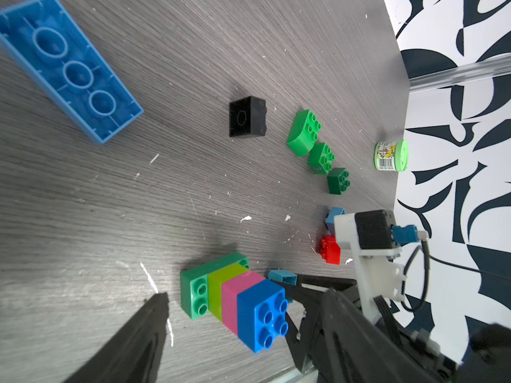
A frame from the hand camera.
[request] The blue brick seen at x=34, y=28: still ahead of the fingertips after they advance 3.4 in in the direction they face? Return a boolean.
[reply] False
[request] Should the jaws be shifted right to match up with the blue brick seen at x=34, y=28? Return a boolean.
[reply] False
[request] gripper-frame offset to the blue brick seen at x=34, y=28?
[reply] Left 4.0 in, up 4.1 in, forward 2.5 in
